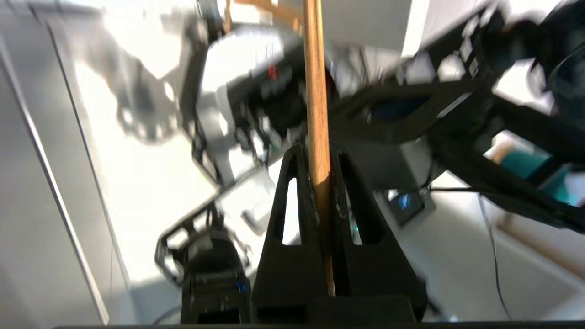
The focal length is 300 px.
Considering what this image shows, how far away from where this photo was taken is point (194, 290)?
0.383 m

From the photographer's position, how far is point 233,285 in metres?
0.389

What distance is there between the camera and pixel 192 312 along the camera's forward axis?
0.353m

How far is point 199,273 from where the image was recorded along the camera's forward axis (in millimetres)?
408

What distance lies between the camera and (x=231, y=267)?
41.7 centimetres
